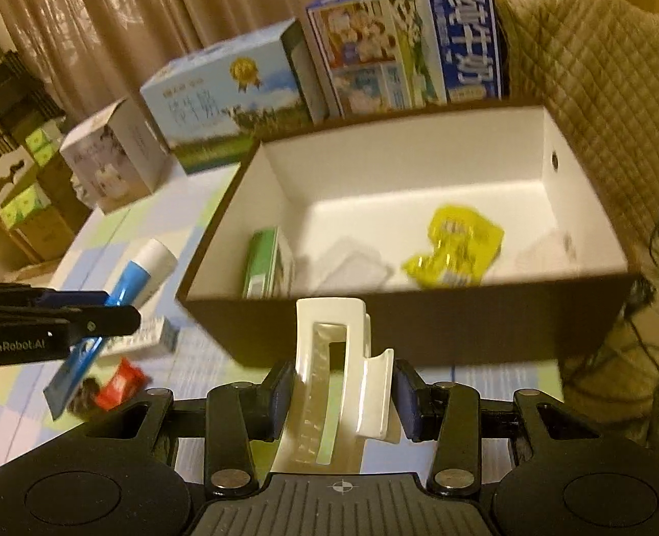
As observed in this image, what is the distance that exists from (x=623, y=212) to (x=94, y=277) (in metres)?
1.051

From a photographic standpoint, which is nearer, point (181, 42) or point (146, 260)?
point (146, 260)

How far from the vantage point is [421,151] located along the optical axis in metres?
0.422

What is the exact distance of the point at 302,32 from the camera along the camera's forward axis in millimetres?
566

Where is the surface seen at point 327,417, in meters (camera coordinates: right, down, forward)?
(-0.001, 0.054, 0.132)

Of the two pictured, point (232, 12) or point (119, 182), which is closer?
point (119, 182)

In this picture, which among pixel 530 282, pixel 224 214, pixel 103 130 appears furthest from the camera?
pixel 103 130

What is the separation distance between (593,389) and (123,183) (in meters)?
0.939

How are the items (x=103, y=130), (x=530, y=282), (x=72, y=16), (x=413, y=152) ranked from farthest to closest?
(x=72, y=16) → (x=103, y=130) → (x=413, y=152) → (x=530, y=282)

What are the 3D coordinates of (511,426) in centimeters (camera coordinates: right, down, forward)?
(4.4, 3.8, 7.9)

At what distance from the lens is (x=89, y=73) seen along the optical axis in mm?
1411

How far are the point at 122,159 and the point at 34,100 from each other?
163.2 centimetres

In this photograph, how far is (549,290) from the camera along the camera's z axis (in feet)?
0.691

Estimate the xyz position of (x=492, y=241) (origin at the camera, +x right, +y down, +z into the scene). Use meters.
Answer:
(0.171, -0.028, 0.377)

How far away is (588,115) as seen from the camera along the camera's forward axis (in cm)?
53.0

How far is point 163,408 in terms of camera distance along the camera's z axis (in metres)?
0.079

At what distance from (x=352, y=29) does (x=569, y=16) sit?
0.362m

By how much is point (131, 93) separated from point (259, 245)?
1633mm

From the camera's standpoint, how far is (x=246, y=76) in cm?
52.9

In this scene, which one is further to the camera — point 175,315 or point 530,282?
point 175,315

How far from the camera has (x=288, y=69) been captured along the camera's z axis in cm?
51.4

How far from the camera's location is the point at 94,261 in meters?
0.610

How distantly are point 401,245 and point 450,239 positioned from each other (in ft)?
0.205
